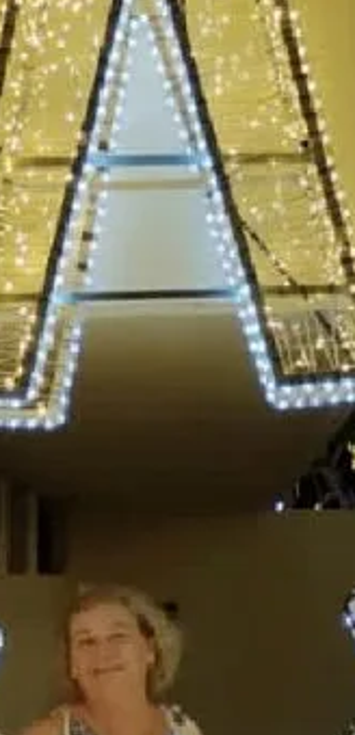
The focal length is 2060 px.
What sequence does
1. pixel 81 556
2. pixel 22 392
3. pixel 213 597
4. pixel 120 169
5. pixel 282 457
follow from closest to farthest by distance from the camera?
pixel 22 392 < pixel 120 169 < pixel 282 457 < pixel 81 556 < pixel 213 597

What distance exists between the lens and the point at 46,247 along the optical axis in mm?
3191

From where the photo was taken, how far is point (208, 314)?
364cm

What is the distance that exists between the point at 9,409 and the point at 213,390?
1.87 metres

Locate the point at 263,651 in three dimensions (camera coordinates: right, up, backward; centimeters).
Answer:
(56, -187, -1350)

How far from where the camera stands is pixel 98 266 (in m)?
3.60

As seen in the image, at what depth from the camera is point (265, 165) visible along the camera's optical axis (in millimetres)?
3211

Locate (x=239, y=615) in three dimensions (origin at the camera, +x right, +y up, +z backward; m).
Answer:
(0.40, -1.60, -13.33)

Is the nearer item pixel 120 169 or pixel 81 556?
pixel 120 169

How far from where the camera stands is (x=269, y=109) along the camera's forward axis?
3340 mm

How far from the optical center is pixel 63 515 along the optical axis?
10310 millimetres

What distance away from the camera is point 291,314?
10.1 feet

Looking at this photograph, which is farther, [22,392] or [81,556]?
[81,556]

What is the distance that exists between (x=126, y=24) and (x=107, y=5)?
0.40m

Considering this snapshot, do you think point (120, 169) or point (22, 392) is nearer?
point (22, 392)

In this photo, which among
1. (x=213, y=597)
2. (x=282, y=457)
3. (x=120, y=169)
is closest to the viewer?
(x=120, y=169)

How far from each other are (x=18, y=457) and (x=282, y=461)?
105 centimetres

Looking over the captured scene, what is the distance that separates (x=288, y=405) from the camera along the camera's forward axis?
115 inches

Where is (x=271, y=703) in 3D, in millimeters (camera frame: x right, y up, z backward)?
(613, -2191, -13404)

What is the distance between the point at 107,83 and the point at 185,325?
887 millimetres

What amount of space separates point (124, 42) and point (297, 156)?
31 cm

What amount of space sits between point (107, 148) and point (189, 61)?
0.57ft

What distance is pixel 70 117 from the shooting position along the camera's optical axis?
351 centimetres
